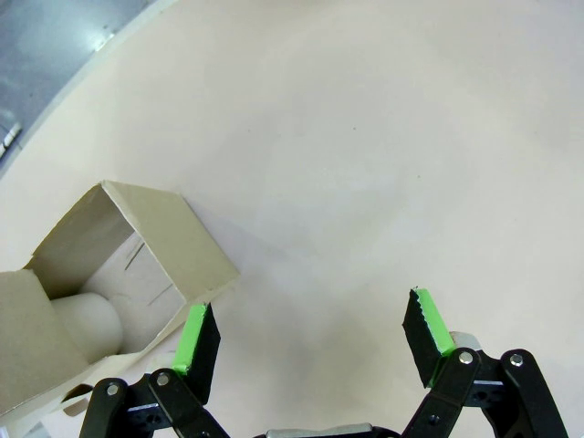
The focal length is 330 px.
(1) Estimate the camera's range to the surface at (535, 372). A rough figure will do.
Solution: About 0.07 m from the camera.
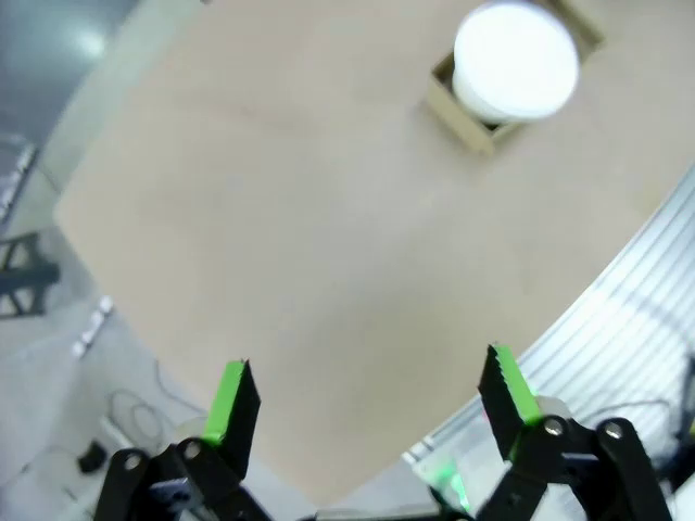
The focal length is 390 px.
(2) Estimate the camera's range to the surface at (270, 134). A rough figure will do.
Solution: About 0.44 m from the camera.
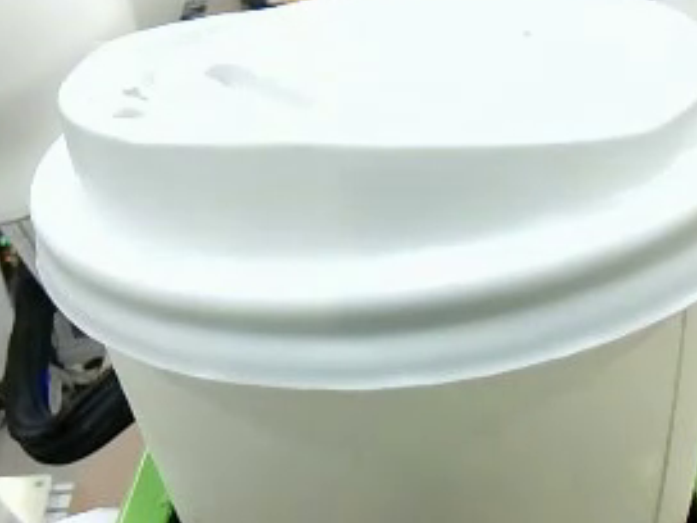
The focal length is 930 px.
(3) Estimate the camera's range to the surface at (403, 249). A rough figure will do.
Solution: About 0.07 m from the camera.
